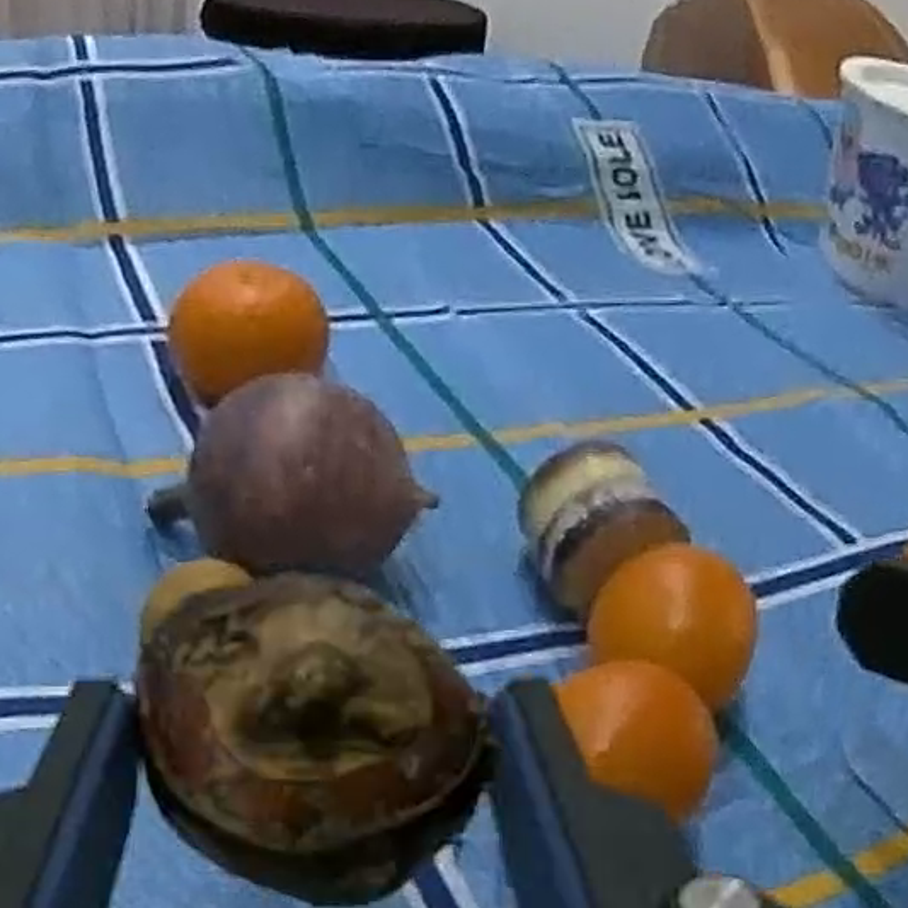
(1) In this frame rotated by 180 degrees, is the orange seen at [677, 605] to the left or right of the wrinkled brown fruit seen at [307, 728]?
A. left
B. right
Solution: A
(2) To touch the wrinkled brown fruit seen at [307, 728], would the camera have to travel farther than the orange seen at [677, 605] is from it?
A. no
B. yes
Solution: A
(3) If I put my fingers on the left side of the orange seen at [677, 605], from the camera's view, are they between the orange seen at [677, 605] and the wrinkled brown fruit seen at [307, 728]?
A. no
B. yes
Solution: B
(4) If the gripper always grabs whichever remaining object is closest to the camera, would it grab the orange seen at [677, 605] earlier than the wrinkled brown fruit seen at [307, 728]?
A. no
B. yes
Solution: A
